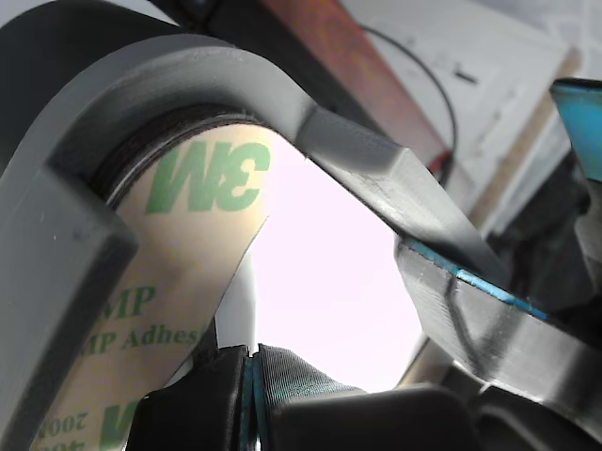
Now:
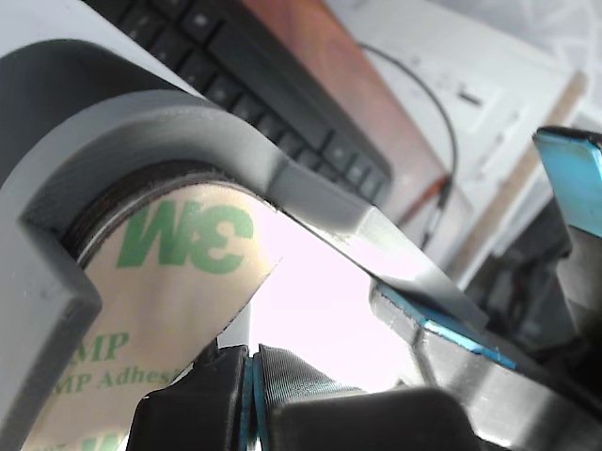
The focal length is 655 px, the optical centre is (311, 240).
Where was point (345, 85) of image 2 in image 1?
[345, 62]
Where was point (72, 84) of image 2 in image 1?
[93, 34]
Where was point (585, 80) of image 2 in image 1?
[580, 55]
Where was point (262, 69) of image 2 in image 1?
[263, 47]
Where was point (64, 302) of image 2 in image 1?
[100, 239]
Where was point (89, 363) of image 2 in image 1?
[115, 320]
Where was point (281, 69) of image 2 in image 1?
[281, 47]
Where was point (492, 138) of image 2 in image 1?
[490, 116]
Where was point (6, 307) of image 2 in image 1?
[30, 254]
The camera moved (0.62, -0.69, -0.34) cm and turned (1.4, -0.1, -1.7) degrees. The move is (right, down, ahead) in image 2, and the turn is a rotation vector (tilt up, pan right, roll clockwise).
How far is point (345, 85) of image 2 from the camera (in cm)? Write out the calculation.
In image 1: (345, 62)
Lens distortion: too large to triangulate
Estimated depth ≈ 66.6 cm
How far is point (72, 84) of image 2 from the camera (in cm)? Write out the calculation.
In image 1: (93, 34)
Lens distortion: too large to triangulate
Estimated depth ≈ 11.0 cm
